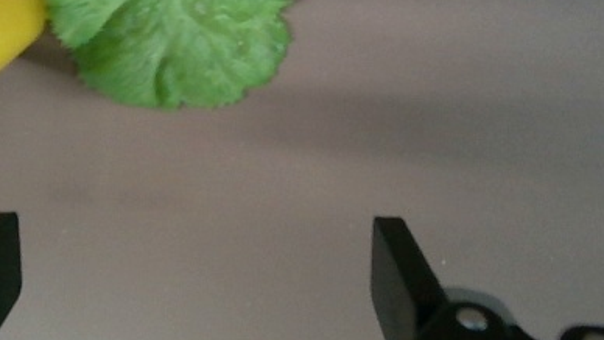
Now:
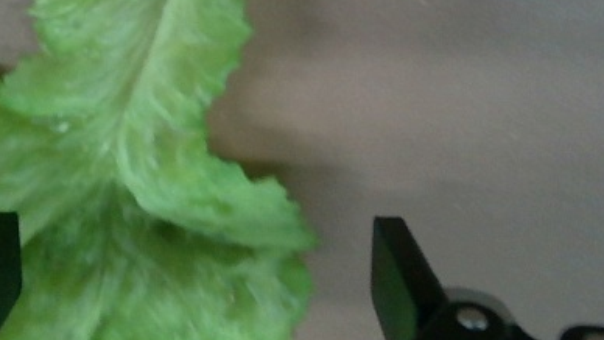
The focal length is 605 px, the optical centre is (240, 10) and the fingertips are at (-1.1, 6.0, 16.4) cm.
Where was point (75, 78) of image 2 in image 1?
out of view
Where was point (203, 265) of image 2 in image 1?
[223, 20]
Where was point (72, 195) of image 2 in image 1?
out of view
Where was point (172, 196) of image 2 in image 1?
out of view
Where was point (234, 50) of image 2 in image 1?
out of view
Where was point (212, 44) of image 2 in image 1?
out of view
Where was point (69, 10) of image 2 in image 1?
out of view
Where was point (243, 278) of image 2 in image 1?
[247, 30]
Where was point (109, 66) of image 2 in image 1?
out of view
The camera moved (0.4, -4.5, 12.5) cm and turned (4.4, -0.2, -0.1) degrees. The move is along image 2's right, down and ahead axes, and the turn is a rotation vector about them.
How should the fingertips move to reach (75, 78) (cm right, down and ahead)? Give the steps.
Same point in image 1: out of view, so can't triangulate
Depth by eye ≈ 16.0 cm
Right of the camera = (x − centre x) × depth ÷ focal length = (75 − 240) × 16.0 ÷ 605 = -4.4 cm
Down from the camera = (y − centre y) × depth ÷ focal length = (78 − 10) × 16.0 ÷ 605 = 1.8 cm
From the fingertips = (right, down, depth) − fingertips = (-4.4, 1.8, 16.0) − (-1.1, 6.0, 16.4) = (-3.3, -4.2, -0.4) cm
Between the fingers? no
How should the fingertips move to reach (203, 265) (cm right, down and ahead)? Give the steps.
Same point in image 1: (223, 20)
Lens distortion: small
Corrected for the turn = (223, 20) rotated by (-4.4, 0.2, 0.1) degrees = (225, 67)
Shift in y = 67 − 265 = -198 px
Pixels from centre = 67 − 10 = 57 px
Depth = (focal length × move down − pixels from centre × move ahead) ÷ shift = (605 × (-4.5) − 57 × 12.5) ÷ (-198) = (-2722.5 − 712.5) ÷ (-198) = -3435 ÷ (-198) = 17.3 cm
Right of the camera = (x − centre x) × depth ÷ focal length = (203 − 240) × 17.3 ÷ 605 = -1.1 cm
Down from the camera = (y − centre y) × depth ÷ focal length = (265 − 10) × 17.3 ÷ 605 = 7.3 cm
From the fingertips = (right, down, depth) − fingertips = (-1.1, 7.3, 17.3) − (-1.1, 6.0, 16.4) = (0.0, 1.3, 0.9) cm
Between the fingers? maybe
